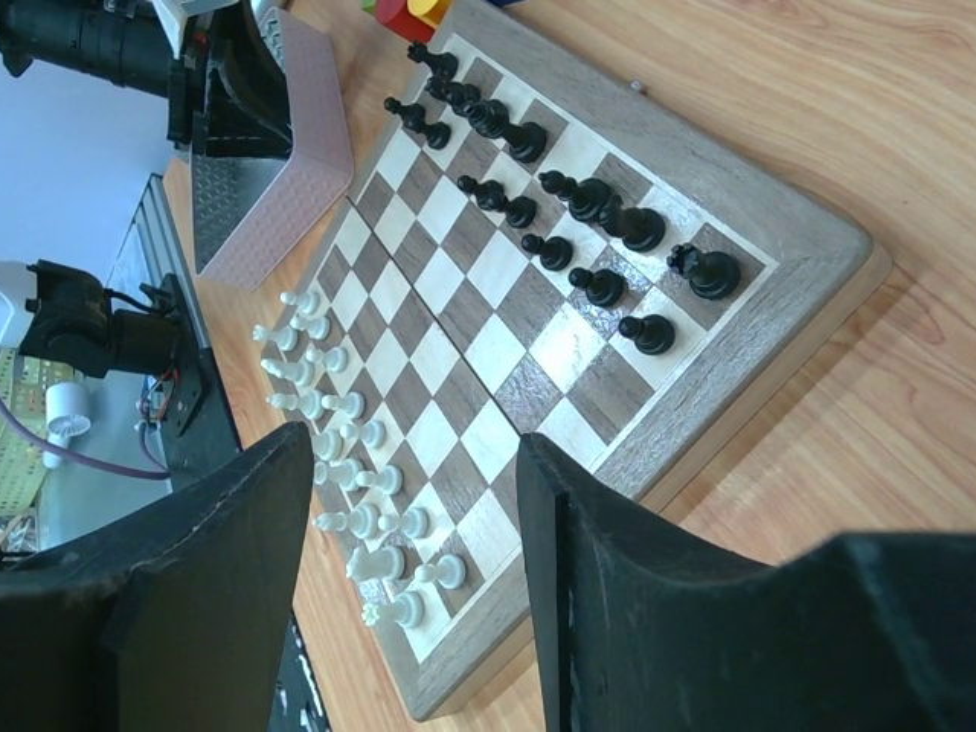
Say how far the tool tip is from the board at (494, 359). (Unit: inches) 6.7
